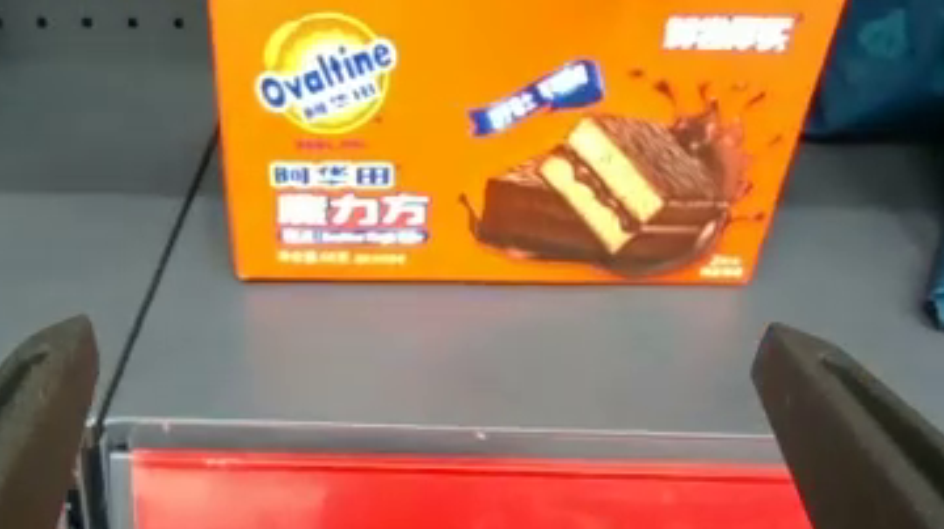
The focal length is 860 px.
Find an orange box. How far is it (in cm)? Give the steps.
Pixel: (512, 103)
Opposite edges: (222, 106), (804, 112)
Span in pixels = √((804 − 222)² + (112 − 106)²) = 582 px
Physical span ≈ 16.9 cm
Depth = focal length × physical span ÷ span in pixels = 860 × 16.9 ÷ 582 = 25.0 cm
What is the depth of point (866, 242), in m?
0.307
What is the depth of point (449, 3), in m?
0.229
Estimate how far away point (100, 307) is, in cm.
27.7
